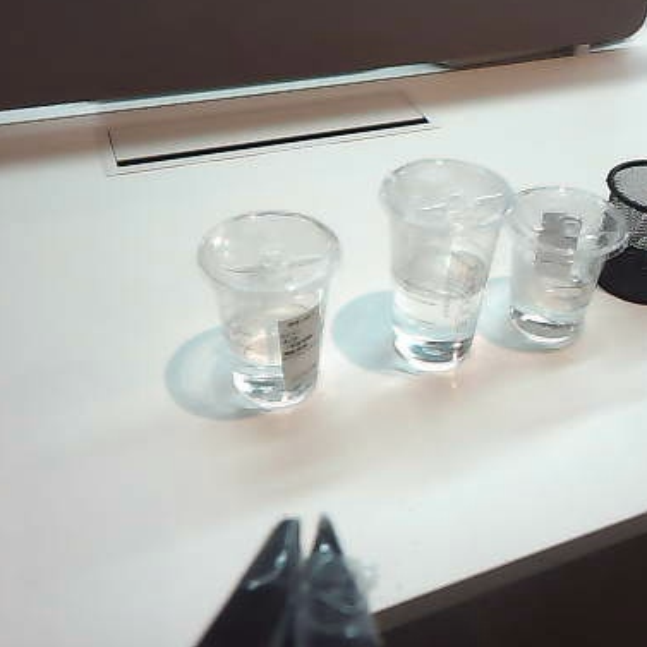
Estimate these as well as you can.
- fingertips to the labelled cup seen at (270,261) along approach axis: 380 millimeters
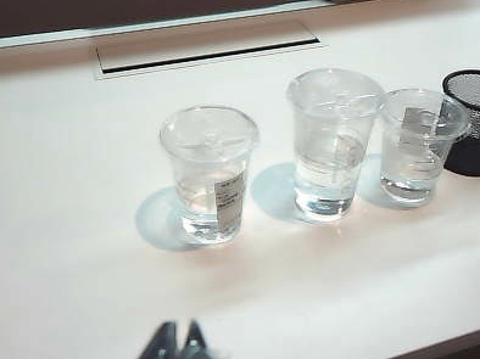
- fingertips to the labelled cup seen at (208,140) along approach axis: 383 millimeters
